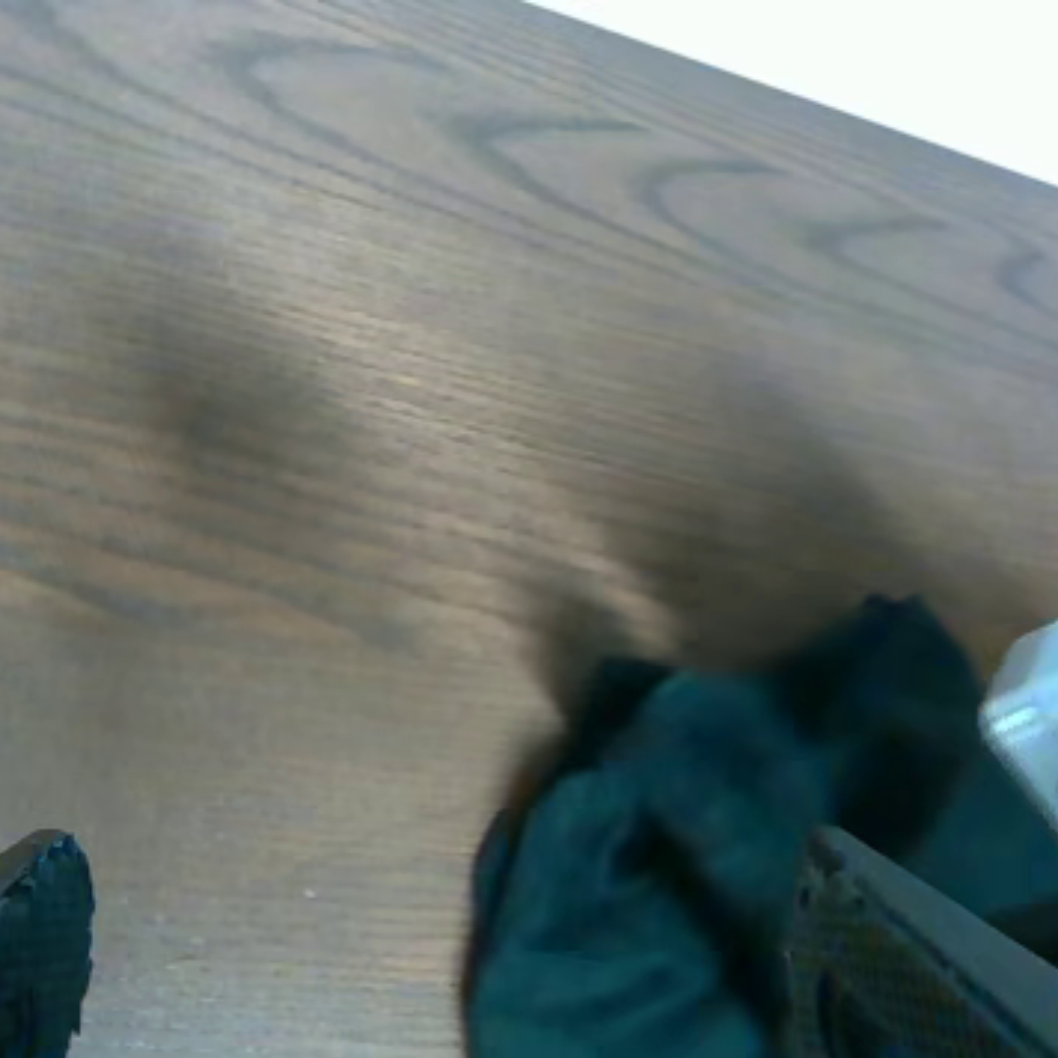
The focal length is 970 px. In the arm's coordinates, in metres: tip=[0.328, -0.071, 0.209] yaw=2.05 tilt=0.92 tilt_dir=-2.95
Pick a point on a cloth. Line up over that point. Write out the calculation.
Cloth: at (634, 881)
Going straight down, the gripper lands at: (151, 930)
Gap right in the image ≈ 0.161 m
Gap up in the image ≈ 0.020 m
Image right, in the arm's axes = (cos(yaw), sin(yaw)) = (cos(2.05), sin(2.05)) = (-0.461, 0.887)
Image up, in the arm's axes = (-sin(yaw), cos(yaw)) = (-0.887, -0.461)
Move = gap right × image right + gap up × image up = 0.161 × (-0.461, 0.887) + 0.020 × (-0.887, -0.461) = (-0.092, 0.134) m
Target = tip + move = (0.328, -0.071) + (-0.092, 0.134) = (0.236, 0.063) m
Distance to move = √((-0.092)² + 0.134²) = 0.163 m
Lined up before the move (within 0.02 m)? 0.163 ≥ 0.02, so no
